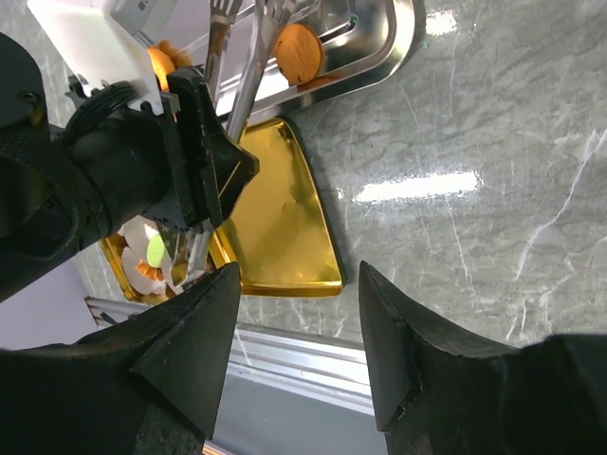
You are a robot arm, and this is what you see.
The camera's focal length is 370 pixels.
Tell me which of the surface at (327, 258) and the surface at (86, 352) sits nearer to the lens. The surface at (86, 352).
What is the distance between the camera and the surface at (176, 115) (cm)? The camera is 21 cm from the surface at (176, 115).
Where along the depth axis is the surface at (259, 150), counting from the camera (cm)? It's roughly 36 cm from the lens.
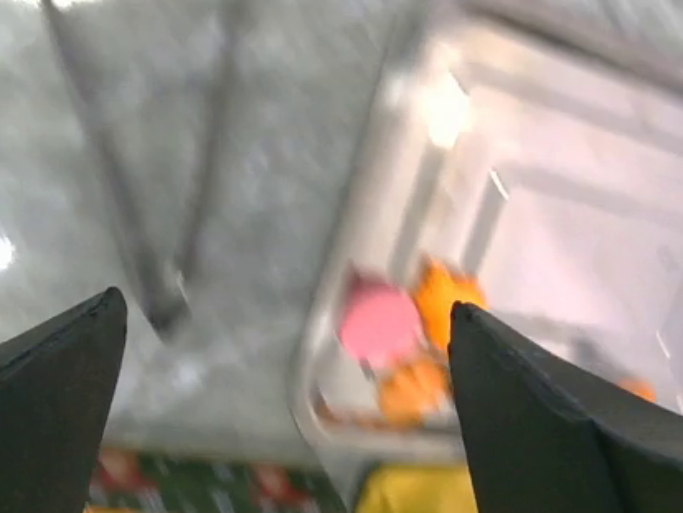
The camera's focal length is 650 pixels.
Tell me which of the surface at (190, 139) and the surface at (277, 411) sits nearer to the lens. The surface at (190, 139).
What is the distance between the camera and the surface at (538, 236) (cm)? The camera is 38 cm from the surface at (538, 236).
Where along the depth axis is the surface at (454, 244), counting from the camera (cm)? It's roughly 36 cm from the lens.
